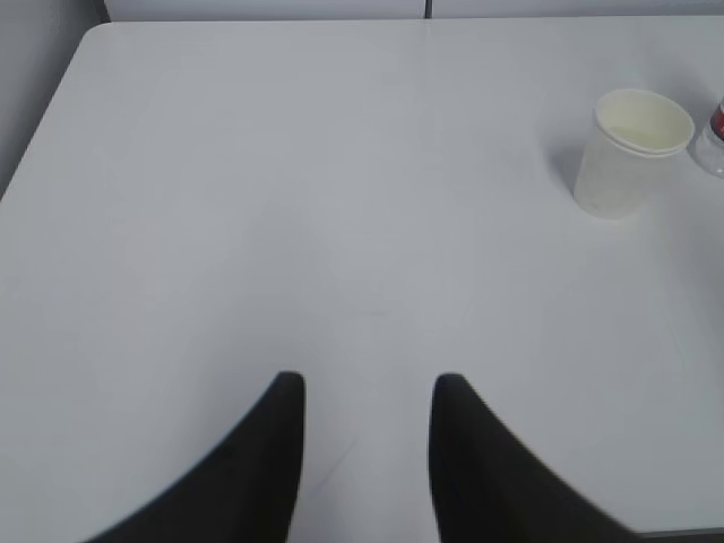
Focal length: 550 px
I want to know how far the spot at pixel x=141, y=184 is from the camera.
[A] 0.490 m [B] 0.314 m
A
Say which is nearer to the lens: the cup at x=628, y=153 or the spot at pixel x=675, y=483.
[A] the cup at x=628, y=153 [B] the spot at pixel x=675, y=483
B
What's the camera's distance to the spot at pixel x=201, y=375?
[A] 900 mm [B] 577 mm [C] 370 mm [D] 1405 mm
C
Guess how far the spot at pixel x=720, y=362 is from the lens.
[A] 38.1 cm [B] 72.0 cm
A
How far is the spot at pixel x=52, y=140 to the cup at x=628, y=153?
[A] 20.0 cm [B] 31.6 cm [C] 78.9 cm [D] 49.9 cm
D
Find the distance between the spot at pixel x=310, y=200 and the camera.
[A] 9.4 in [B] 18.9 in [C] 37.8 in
B
